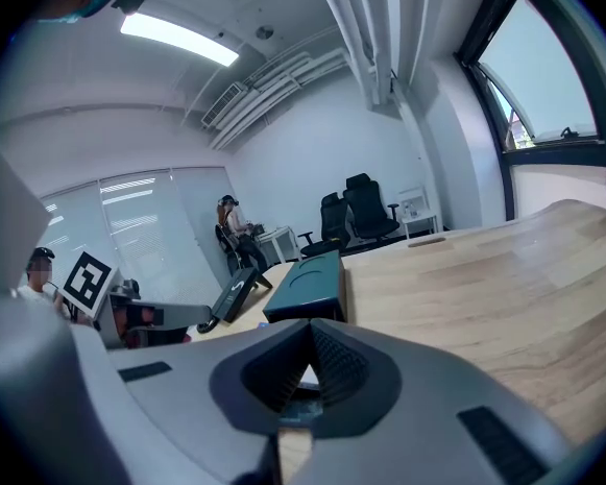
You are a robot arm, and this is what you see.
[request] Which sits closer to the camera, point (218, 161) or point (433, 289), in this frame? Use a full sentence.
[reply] Comparing how far point (218, 161) and point (433, 289) are from the camera, the nearer is point (433, 289).
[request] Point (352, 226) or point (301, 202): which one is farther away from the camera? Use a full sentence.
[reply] For point (352, 226) versus point (301, 202), the deeper object is point (301, 202).
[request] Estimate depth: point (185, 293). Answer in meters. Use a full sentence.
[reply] Looking through the camera, point (185, 293) is about 1.96 meters away.
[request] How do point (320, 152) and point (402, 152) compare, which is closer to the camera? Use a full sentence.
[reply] Checking point (320, 152) against point (402, 152), the one with less depth is point (402, 152).
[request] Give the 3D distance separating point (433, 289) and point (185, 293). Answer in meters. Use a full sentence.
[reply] As the crow flies, point (433, 289) to point (185, 293) is 2.70 meters.
